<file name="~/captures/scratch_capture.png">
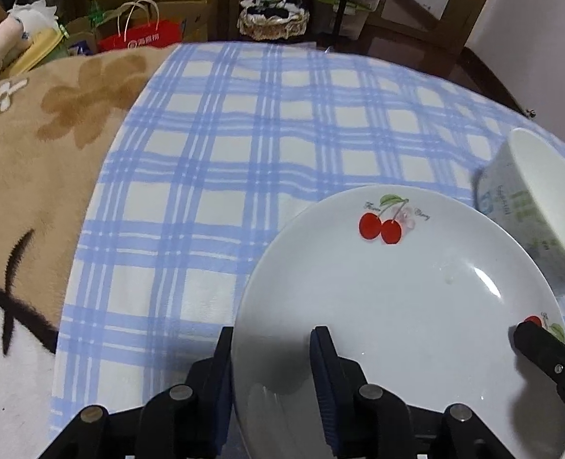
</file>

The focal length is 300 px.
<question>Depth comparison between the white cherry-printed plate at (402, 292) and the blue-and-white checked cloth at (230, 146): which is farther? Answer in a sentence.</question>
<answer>The blue-and-white checked cloth is further away.</answer>
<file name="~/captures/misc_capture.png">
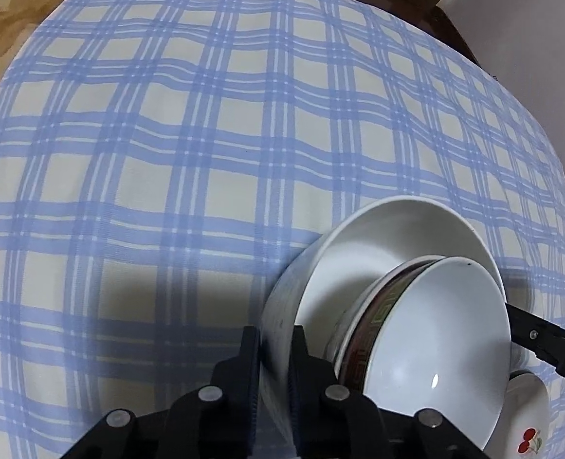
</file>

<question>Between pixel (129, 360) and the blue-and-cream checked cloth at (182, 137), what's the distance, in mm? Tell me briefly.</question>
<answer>Somewhere around 126 mm.</answer>
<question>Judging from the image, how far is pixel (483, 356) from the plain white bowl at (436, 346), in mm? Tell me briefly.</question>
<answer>approx 31 mm</answer>
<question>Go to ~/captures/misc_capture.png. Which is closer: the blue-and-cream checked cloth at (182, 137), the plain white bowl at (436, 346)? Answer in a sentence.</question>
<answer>Pretty sure it's the plain white bowl.</answer>
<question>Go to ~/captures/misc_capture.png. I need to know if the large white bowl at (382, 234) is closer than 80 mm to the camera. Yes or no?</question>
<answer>no</answer>
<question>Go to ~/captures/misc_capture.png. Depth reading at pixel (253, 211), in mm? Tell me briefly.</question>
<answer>Depth: 164 mm.</answer>
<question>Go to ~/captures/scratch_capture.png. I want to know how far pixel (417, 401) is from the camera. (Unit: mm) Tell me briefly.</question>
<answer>Somewhere near 119 mm.</answer>
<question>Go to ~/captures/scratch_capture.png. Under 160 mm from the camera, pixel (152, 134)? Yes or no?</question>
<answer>no</answer>
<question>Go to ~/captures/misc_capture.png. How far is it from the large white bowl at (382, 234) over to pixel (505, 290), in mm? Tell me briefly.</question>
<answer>About 157 mm apart.</answer>
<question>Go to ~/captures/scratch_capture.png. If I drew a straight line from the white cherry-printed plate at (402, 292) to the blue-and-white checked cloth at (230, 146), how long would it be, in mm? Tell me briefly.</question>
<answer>Best guess: 156 mm.</answer>
